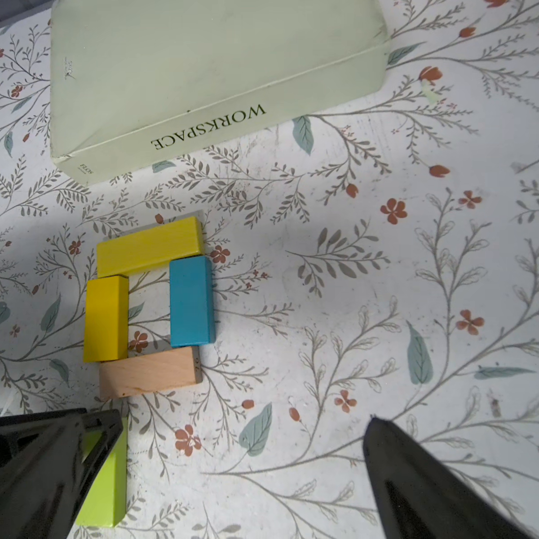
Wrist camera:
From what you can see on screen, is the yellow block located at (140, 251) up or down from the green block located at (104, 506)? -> up
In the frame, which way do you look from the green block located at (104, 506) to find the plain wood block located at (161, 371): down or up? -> up
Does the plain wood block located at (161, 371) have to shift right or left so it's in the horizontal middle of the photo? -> right
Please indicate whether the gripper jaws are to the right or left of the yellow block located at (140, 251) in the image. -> right
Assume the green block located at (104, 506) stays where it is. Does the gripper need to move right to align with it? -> no
